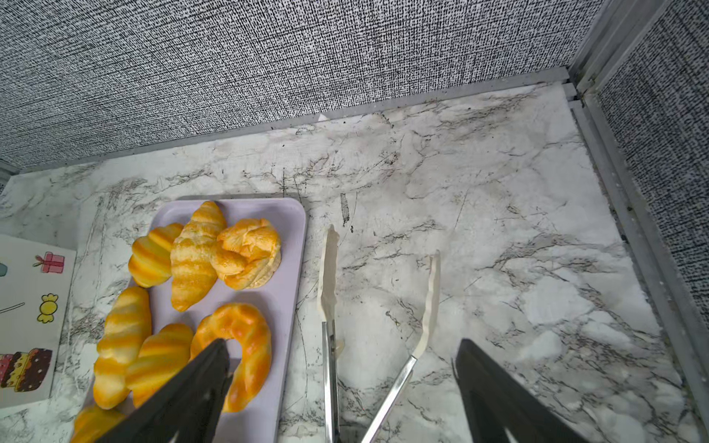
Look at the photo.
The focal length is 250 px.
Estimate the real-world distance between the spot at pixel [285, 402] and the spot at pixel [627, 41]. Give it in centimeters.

Roughly 55.0 centimeters

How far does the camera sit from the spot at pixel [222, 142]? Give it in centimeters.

Roughly 44.4 centimeters

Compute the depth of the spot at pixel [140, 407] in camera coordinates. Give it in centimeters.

Roughly 6.0 centimeters

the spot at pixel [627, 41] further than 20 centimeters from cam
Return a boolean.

True

